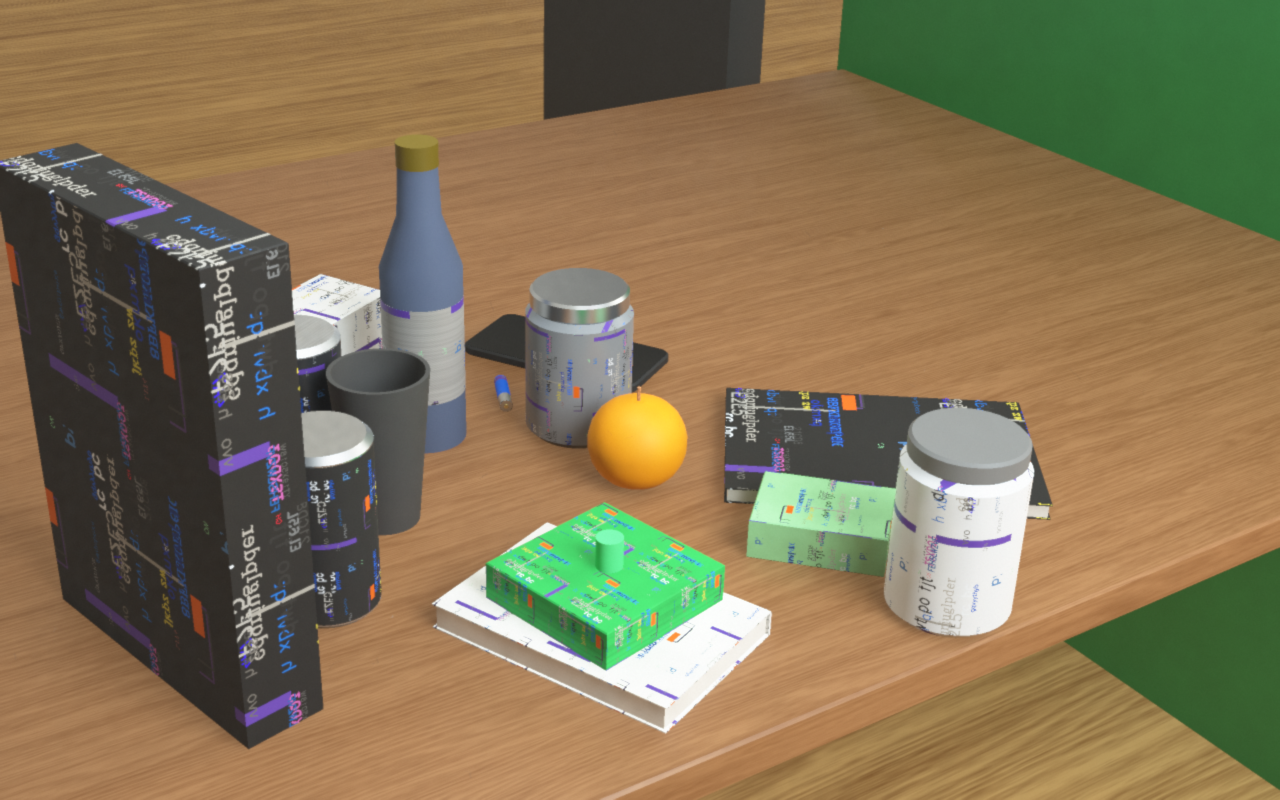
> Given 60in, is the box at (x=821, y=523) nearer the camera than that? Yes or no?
Yes.
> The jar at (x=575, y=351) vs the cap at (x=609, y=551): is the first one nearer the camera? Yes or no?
No.
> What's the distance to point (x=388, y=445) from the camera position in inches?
Approximately 42.1in.
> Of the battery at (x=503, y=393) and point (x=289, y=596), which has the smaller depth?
Point (x=289, y=596).
